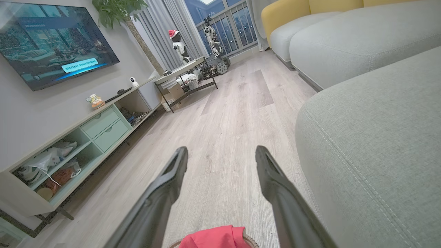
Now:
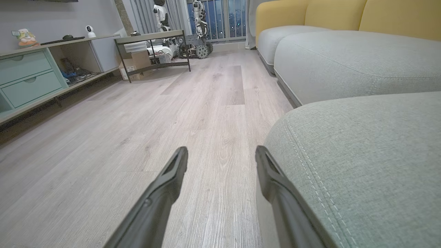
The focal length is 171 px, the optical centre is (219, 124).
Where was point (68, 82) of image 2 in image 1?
[131, 125]
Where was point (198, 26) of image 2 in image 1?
[213, 47]
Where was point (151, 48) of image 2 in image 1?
[180, 79]
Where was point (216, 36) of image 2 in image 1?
[230, 49]
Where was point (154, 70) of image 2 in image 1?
[188, 96]
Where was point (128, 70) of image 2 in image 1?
[169, 103]
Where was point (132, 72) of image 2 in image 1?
[173, 103]
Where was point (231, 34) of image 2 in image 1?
[243, 43]
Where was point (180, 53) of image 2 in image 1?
[203, 76]
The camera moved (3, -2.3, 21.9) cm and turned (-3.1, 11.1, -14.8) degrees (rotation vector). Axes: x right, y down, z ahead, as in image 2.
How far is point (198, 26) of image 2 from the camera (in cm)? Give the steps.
Match in image 1: (213, 47)
Lens distortion: small
With the camera's turn undone = (213, 47) rotated by (3.1, -11.1, 14.8) degrees = (201, 31)
Parallax in y = 31 - 26 = 5 px, too small to triangulate
Depth: about 279.1 cm
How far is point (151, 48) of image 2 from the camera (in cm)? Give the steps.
Match in image 1: (180, 79)
Lens distortion: small
With the camera's turn undone = (180, 79) rotated by (3.1, -11.1, 14.8) degrees = (158, 52)
Parallax in x = 158 - 151 = 7 px, too small to triangulate
Depth: about 234.3 cm
